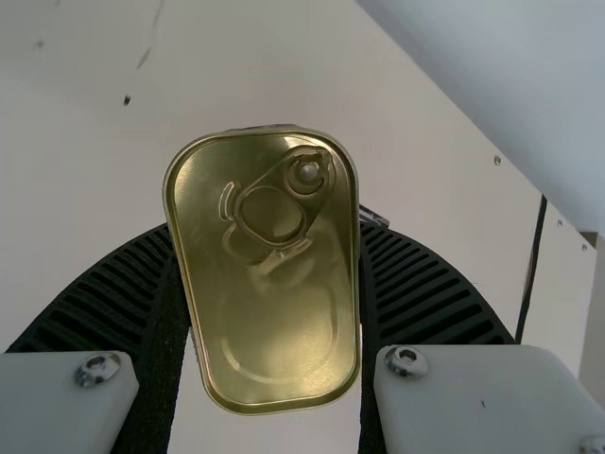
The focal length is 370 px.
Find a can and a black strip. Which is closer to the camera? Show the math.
Can: at (261, 205), depth ≈ 10.6 cm
Black strip: at (543, 202), depth ≈ 65.7 cm
Compare the depths: 10.6 < 65.7
Closer: can
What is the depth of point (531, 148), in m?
0.60
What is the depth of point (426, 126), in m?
0.47
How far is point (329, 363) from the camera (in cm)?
11.6
